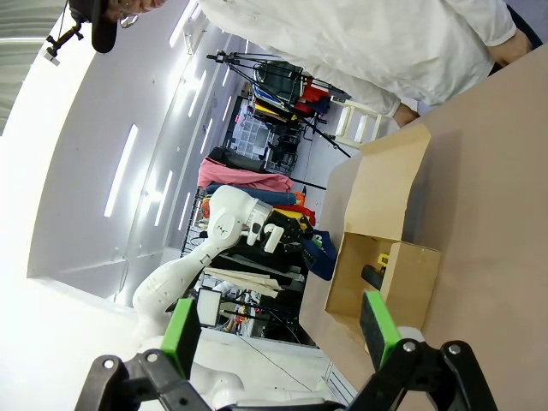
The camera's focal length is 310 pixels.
Taking depth into account, what's the distance between pixel column 466, row 340 and pixel column 227, row 86? [feet] Just the number.

19.5

What's the distance to pixel column 227, row 86 from the camera position? [feet] Just the number.

18.3

Relative to the camera, is pixel column 126, row 253 nearer than pixel column 303, row 268? (yes/no)

No.

Which sits in front relative to the camera, pixel column 522, row 263 or pixel column 363, row 237?

pixel column 522, row 263

Is it pixel column 86, row 223 or pixel column 466, row 340 that's closer to the camera?

pixel column 466, row 340

Tell me how far it is between pixel column 126, row 253 and pixel column 303, row 268. [feet] Just the number.

9.5

